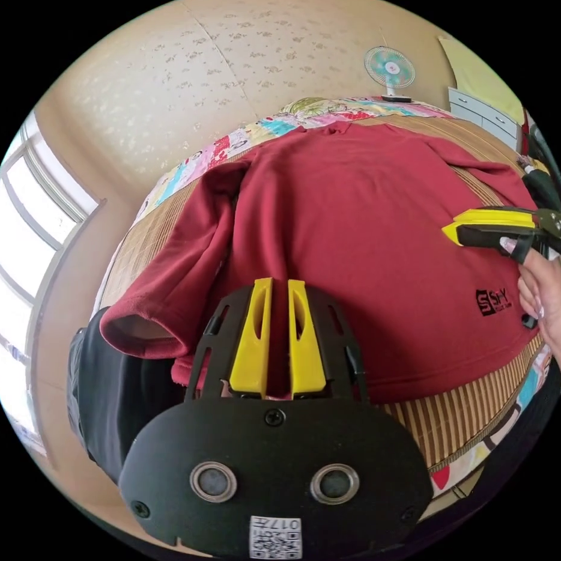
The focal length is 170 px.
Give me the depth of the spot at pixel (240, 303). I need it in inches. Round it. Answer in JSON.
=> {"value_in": 4}
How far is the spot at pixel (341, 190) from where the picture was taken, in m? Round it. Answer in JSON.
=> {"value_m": 0.19}
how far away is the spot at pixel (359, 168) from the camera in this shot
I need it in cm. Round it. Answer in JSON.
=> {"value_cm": 21}
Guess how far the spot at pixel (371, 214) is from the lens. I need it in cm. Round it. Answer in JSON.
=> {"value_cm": 16}
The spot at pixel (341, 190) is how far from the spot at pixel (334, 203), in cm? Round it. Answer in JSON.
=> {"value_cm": 3}
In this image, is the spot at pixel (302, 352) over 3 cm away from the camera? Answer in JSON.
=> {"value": true}
